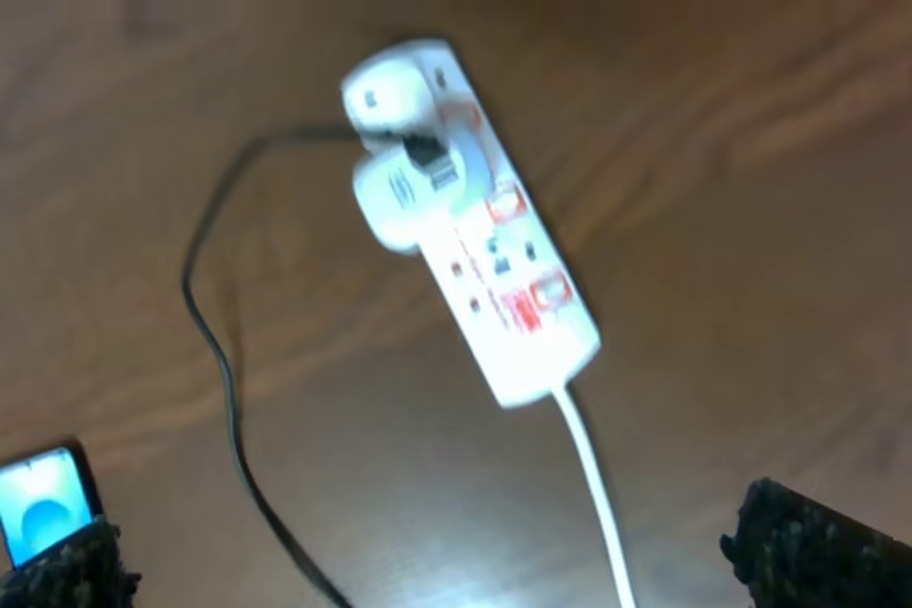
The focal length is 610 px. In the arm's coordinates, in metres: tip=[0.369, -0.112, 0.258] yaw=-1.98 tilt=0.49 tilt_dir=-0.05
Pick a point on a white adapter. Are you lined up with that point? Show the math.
White adapter: at (410, 188)
Going straight down, the gripper lands at: (491, 407)
Offset right in the image ~ -0.038 m
Offset up in the image ~ 0.113 m
Image right, in the arm's axes = (cos(yaw), sin(yaw)) = (cos(-1.98), sin(-1.98)) = (-0.398, -0.917)
Image up, in the arm's axes = (-sin(yaw), cos(yaw)) = (0.917, -0.398)
Move = offset right * image right + offset up * image up = -0.038 * (-0.398, -0.917) + 0.113 * (0.917, -0.398) = (0.119, -0.010) m
Goal = tip + move = (0.369, -0.112) + (0.119, -0.010) = (0.488, -0.122) m
Length of the move = sqrt(0.119**2 + (-0.010)**2) = 0.119 m
Lined up (within 0.02 m)? 0.119 >= 0.02, so no
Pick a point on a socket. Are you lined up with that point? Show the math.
Socket: at (479, 254)
Going straight down, the gripper lands at: (491, 407)
Offset right in the image ~ -0.005 m
Offset up in the image ~ 0.085 m
Image right, in the arm's axes = (cos(yaw), sin(yaw)) = (cos(-1.98), sin(-1.98)) = (-0.398, -0.917)
Image up, in the arm's axes = (-sin(yaw), cos(yaw)) = (0.917, -0.398)
Move = offset right * image right + offset up * image up = -0.005 * (-0.398, -0.917) + 0.085 * (0.917, -0.398) = (0.080, -0.029) m
Goal = tip + move = (0.369, -0.112) + (0.080, -0.029) = (0.449, -0.141) m
Length of the move = sqrt(0.080**2 + (-0.029)**2) = 0.085 m
Lined up (within 0.02 m)? 0.085 >= 0.02, so no
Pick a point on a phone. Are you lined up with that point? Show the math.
Phone: at (47, 505)
Going straight down, the gripper lands at: (491, 407)
Offset right in the image ~ -0.296 m
Offset up in the image ~ -0.073 m
Image right, in the arm's axes = (cos(yaw), sin(yaw)) = (cos(-1.98), sin(-1.98)) = (-0.398, -0.917)
Image up, in the arm's axes = (-sin(yaw), cos(yaw)) = (0.917, -0.398)
Move = offset right * image right + offset up * image up = -0.296 * (-0.398, -0.917) + (-0.073) * (0.917, -0.398) = (0.051, 0.300) m
Goal = tip + move = (0.369, -0.112) + (0.051, 0.300) = (0.420, 0.188) m
Length of the move = sqrt(0.051**2 + 0.300**2) = 0.304 m
Lined up (within 0.02 m)? 0.304 >= 0.02, so no
